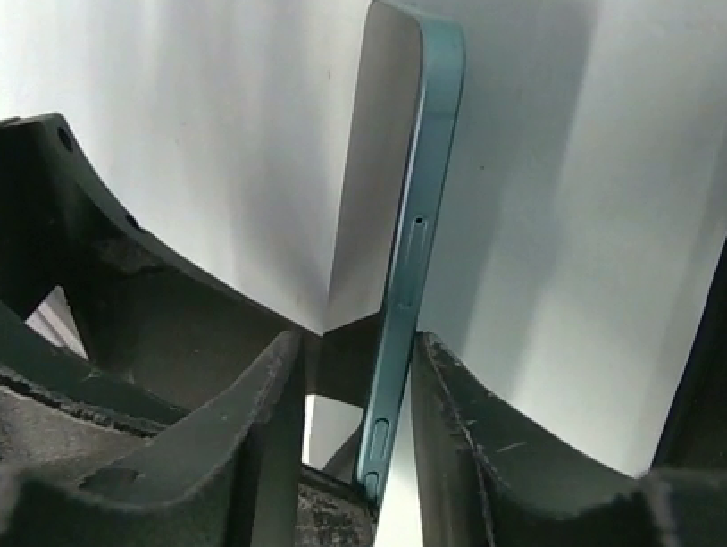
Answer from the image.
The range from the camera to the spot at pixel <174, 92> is 27.0 cm.
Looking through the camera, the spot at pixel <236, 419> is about 9.6 cm away.
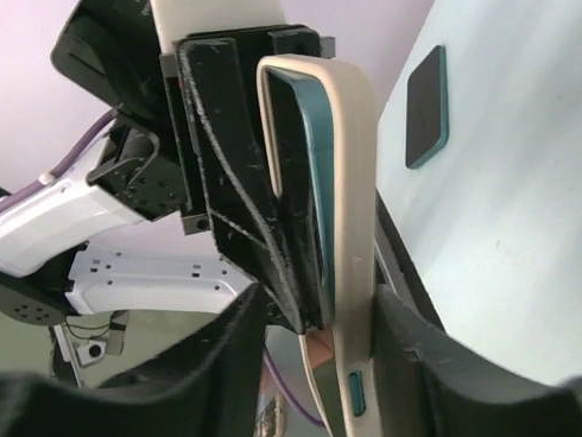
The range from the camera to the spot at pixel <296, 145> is 18.0 cm.
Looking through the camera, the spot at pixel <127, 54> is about 26.4 cm away.
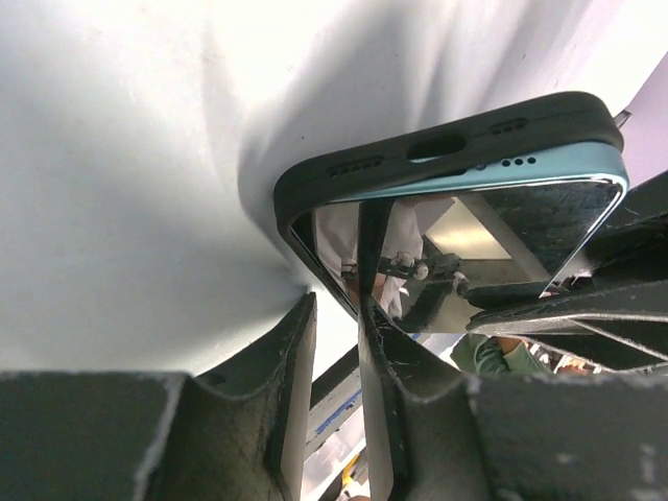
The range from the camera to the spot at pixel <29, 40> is 4.5 cm.
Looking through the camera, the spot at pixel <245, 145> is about 7.9 cm away.
